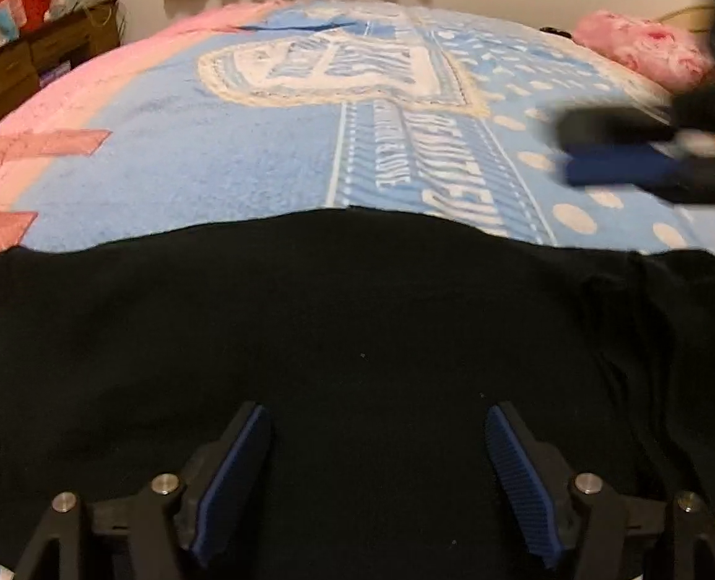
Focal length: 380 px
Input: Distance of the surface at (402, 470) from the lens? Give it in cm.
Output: Close to 9.8 centimetres.
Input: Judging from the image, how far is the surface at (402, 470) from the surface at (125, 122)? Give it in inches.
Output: Straight line: 14.1 inches.
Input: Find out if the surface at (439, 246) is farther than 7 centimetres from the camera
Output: yes
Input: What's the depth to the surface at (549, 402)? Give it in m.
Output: 0.114 metres.
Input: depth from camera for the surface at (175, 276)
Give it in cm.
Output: Roughly 13.5 centimetres from the viewpoint.
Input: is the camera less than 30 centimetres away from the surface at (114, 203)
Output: yes
